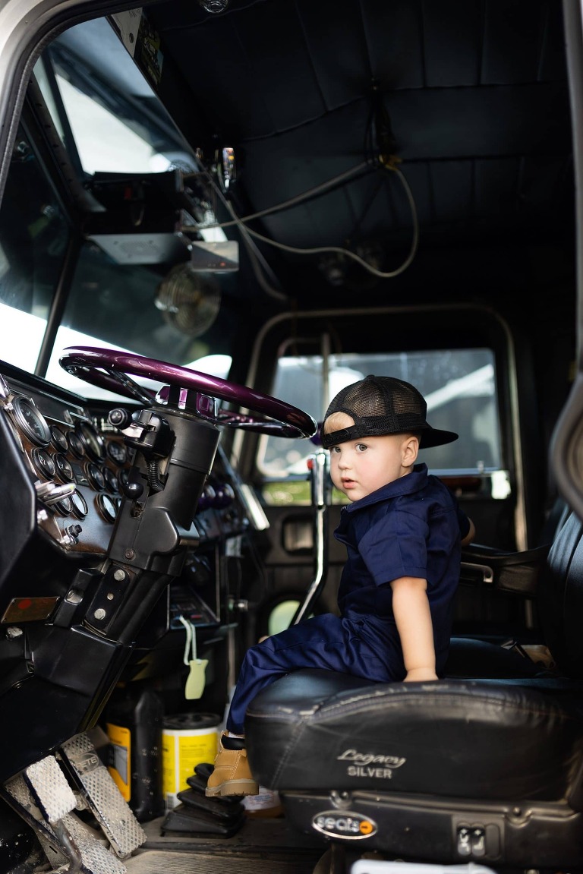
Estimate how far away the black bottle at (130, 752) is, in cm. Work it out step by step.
Edges: (138, 683), (140, 822)
Actual size: about 36.1 cm
Apparent size = sqrt((140 - 138)^2 + (822 - 683)^2) = 139 px
Focal length: about 730 px
Distance from the camera = focal length * actual size / apparent size = 730 * 36.1 / 139 = 189.6 cm
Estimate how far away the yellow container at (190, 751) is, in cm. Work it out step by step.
Edges: (176, 715), (176, 806)
Actual size: about 24.3 cm
Apparent size = 806 - 715 = 91 px
Distance from the camera = focal length * actual size / apparent size = 730 * 24.3 / 91 = 194.9 cm
